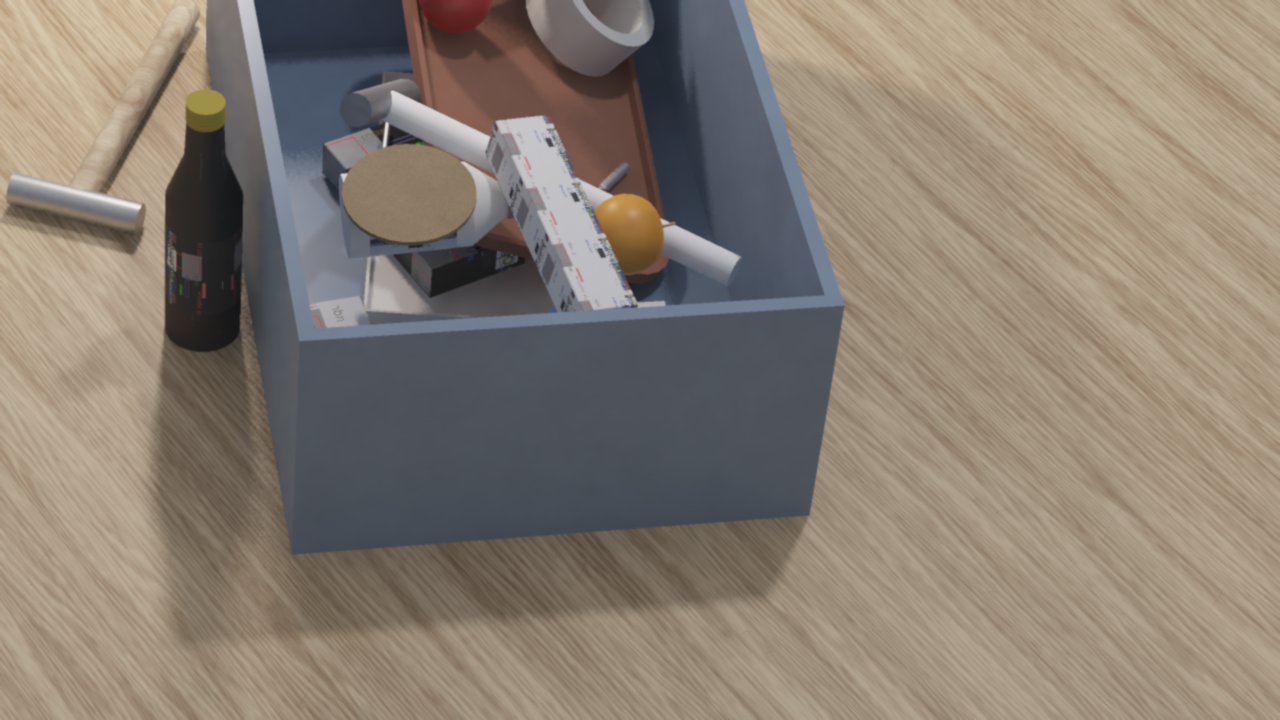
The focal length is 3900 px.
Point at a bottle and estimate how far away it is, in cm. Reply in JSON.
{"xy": [203, 234], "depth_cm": 298.5}
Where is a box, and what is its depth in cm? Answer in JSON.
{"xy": [556, 217], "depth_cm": 296.5}
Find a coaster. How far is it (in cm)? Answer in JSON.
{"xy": [409, 194], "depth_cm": 298.9}
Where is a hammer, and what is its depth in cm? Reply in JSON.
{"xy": [111, 141], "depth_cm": 320.7}
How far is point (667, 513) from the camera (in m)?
2.966
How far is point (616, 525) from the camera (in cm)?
296.4
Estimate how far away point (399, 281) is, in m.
3.141
